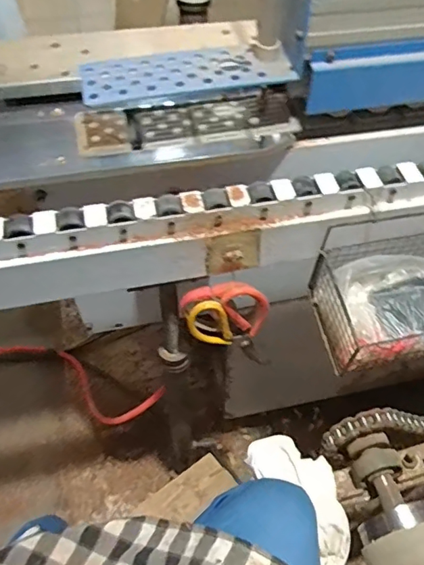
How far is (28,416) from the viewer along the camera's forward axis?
4.448ft

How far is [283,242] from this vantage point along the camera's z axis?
587 millimetres

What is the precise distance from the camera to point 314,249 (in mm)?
603

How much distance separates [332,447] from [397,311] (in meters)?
0.197

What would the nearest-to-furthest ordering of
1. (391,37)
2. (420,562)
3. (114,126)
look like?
(420,562) < (391,37) < (114,126)

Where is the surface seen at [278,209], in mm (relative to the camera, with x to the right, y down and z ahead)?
(73, -78, 554)

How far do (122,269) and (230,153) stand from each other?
18.6 centimetres

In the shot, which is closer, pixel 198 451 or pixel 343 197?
pixel 343 197

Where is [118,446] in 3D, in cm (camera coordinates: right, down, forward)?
(-24.1, 42.7, 129.2)

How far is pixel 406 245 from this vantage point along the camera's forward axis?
0.631 m

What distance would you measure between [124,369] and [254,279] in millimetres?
745

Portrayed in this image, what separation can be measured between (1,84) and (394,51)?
1.483ft

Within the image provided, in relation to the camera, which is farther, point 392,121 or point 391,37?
point 392,121

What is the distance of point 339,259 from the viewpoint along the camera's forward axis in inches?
24.13

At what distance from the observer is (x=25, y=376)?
1.445 metres

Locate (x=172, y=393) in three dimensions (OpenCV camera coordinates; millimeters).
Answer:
(-101, 293, 1306)

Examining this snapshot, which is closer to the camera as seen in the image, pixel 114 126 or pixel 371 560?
pixel 371 560

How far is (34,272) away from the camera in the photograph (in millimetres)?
550

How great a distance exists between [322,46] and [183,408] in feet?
3.203

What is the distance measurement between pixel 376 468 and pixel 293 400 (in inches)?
23.44

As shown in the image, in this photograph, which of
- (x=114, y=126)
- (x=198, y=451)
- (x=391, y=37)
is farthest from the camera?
(x=198, y=451)

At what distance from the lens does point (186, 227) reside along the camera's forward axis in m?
0.545

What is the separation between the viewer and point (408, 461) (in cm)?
63.7
